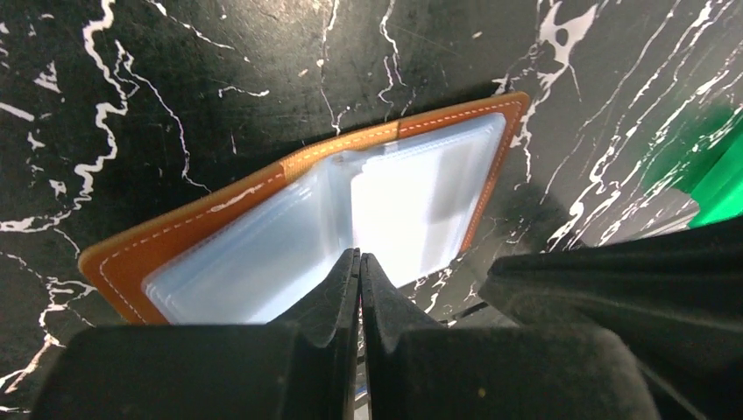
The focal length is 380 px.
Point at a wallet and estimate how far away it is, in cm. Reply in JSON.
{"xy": [383, 190], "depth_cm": 14.0}
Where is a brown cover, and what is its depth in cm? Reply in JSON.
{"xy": [119, 260], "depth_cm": 10.1}
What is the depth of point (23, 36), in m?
0.072
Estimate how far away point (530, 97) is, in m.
0.159
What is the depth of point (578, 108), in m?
0.183
